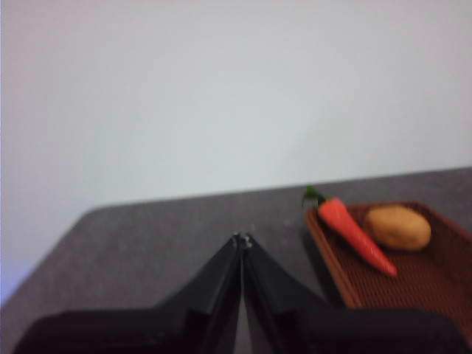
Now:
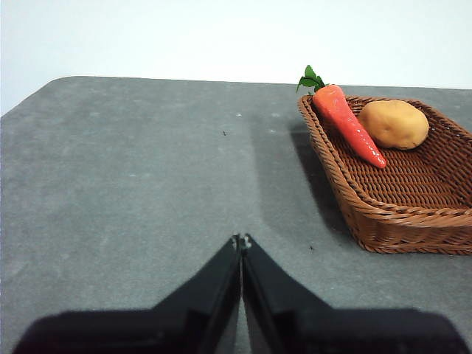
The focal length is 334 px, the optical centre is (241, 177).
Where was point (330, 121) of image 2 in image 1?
[335, 231]
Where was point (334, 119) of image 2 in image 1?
[338, 229]
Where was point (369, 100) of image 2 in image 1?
[370, 208]
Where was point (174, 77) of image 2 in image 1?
[191, 194]
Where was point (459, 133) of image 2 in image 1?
[459, 234]
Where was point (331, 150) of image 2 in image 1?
[339, 273]
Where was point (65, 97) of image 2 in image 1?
[96, 230]
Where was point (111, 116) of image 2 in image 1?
[138, 245]
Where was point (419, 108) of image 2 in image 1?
[418, 211]
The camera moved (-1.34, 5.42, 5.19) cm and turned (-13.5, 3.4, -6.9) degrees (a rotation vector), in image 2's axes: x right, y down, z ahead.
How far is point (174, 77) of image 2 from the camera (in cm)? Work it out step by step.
In image 1: (191, 194)
Lens distortion: small
Corrected for the turn = (191, 194) rotated by (13.5, -3.4, 6.9) degrees = (172, 107)
Parallax in y = 107 - 77 = 30 px
Pixels from centre = 107 - 177 = -70 px
Depth = (focal length * move down - pixels from centre * move ahead) / parallax = (334 * 5.42 - (-70) * 5.19) / 30 = (1810.28 - (-363.3)) / 30 = 2173.58 / 30 = 72.5 cm
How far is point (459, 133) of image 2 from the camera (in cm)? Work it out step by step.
In image 1: (459, 234)
Lens distortion: small
Corrected for the turn = (459, 234) rotated by (13.5, -3.4, 6.9) degrees = (424, 177)
Parallax in y = 177 - 133 = 44 px
Pixels from centre = 177 - 177 = 0 px
Depth = (focal length * move down - pixels from centre * move ahead) / parallax = (334 * 5.42 - 0 * 5.19) / 44 = (1810.28 - 0) / 44 = 1810.28 / 44 = 41.1 cm
